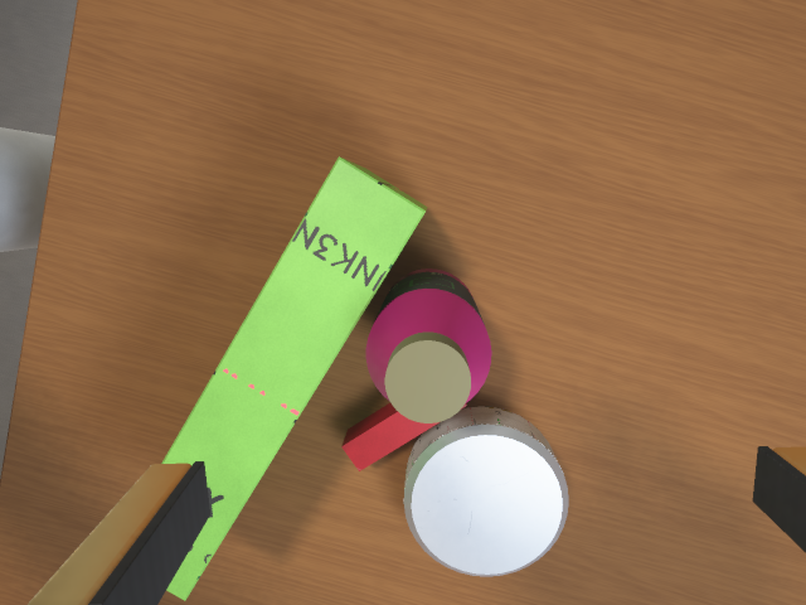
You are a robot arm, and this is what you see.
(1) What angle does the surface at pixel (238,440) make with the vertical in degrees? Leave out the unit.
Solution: 90
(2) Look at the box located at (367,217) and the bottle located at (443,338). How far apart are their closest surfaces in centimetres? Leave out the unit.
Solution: 0.6
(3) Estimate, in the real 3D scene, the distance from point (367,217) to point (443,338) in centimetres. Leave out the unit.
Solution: 5.4
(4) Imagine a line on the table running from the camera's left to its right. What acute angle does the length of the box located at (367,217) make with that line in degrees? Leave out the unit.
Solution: 58
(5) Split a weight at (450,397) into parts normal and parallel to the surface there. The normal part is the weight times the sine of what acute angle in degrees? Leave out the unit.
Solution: 90
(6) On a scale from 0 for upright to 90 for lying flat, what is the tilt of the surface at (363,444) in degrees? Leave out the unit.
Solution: 89
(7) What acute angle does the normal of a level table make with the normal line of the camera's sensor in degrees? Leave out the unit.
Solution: 10
